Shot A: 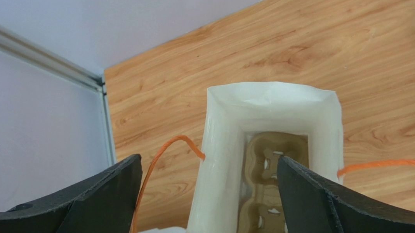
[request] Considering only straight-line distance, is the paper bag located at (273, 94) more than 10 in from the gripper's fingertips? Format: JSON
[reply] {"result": false}
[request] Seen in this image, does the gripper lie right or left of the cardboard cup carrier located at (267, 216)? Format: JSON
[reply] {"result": "left"}
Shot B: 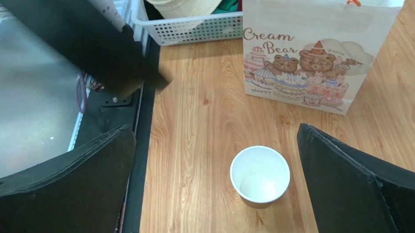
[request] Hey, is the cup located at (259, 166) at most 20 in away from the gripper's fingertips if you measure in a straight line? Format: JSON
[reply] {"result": true}
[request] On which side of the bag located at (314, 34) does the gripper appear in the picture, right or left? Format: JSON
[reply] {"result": "left"}
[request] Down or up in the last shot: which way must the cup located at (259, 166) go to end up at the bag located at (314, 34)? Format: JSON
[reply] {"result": "up"}
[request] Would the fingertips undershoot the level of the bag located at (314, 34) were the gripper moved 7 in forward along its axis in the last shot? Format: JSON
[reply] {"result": true}
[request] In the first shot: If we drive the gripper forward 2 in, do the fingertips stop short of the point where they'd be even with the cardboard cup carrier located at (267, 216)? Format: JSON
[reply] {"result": true}
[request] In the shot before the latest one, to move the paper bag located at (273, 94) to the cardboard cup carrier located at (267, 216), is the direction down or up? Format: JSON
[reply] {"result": "down"}
